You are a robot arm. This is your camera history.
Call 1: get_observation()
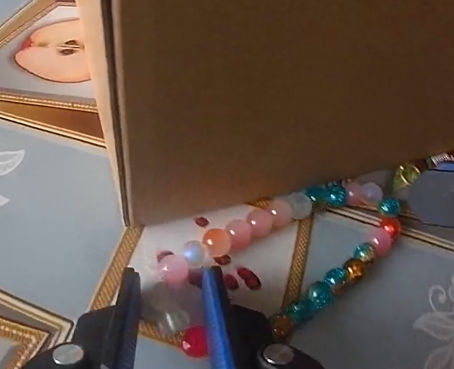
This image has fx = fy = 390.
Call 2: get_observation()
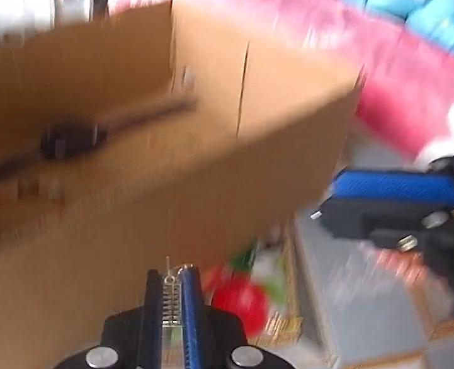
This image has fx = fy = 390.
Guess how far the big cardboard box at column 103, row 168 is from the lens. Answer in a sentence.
Along the camera's viewing axis, the big cardboard box at column 103, row 168 is 31.5 centimetres out.
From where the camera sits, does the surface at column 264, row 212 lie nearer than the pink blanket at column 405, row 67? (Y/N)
Y
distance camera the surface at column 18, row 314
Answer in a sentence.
The camera sees the surface at column 18, row 314 at a depth of 14.2 centimetres.
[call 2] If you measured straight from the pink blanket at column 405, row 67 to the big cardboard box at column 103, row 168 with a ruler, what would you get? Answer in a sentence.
The segment joining the pink blanket at column 405, row 67 and the big cardboard box at column 103, row 168 has a length of 42.8 centimetres.
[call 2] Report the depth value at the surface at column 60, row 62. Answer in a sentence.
The z-distance from the camera to the surface at column 60, row 62 is 31.3 centimetres.
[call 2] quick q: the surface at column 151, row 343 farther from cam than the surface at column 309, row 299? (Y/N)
N
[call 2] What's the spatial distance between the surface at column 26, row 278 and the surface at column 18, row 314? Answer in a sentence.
The distance from the surface at column 26, row 278 to the surface at column 18, row 314 is 2.4 centimetres.
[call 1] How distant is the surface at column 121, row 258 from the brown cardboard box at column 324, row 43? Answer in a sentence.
From the brown cardboard box at column 324, row 43 to the surface at column 121, row 258 it is 9.6 centimetres.
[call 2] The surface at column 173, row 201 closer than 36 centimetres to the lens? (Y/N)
Y
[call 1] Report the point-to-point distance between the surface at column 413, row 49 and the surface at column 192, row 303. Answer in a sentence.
Between the surface at column 413, row 49 and the surface at column 192, row 303, the distance is 11.0 centimetres.
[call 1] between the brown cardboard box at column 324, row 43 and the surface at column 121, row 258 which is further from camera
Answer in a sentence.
Between the surface at column 121, row 258 and the brown cardboard box at column 324, row 43, the one that lies farther from the camera is the surface at column 121, row 258.
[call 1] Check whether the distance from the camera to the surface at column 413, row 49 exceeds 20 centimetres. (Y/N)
N
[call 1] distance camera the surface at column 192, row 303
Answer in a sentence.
In camera coordinates, the surface at column 192, row 303 has a depth of 12.7 centimetres.
